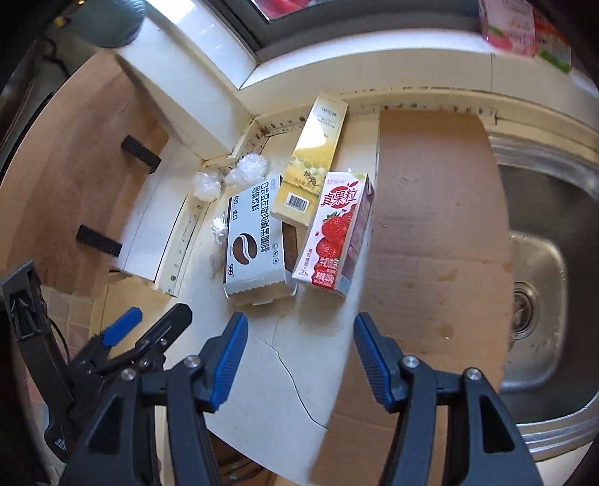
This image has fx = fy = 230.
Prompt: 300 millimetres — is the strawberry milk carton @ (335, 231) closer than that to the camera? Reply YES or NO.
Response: YES

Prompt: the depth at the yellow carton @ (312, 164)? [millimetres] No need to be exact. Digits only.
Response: 260

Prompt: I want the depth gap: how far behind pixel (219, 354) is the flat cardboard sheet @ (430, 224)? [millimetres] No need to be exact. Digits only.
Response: 126

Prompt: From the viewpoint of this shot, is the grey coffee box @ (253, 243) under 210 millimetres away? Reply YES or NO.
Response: NO

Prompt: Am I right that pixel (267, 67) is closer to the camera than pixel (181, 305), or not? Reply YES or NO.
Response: NO

